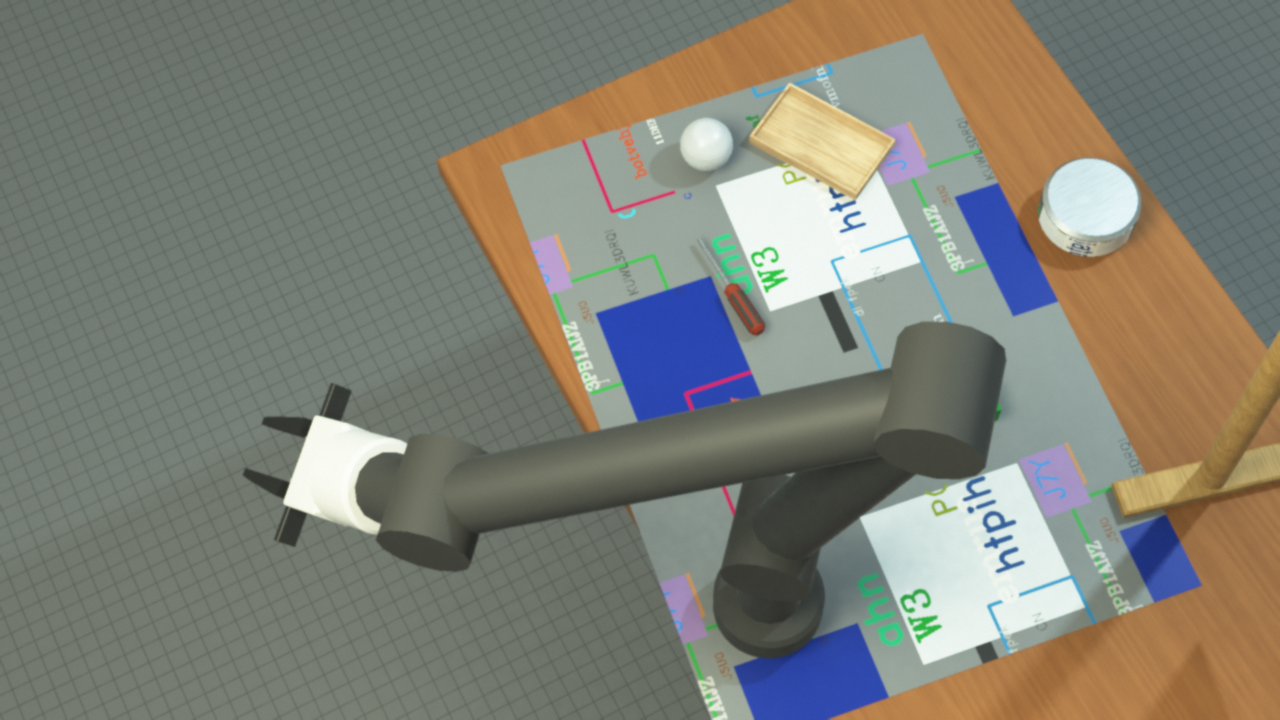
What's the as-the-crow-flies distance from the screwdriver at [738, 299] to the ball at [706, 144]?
0.14m.
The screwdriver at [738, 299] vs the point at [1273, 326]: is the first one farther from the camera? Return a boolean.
False
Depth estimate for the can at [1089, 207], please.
1.76m.
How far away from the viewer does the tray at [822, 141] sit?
1.83m.
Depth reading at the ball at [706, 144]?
1.78m.
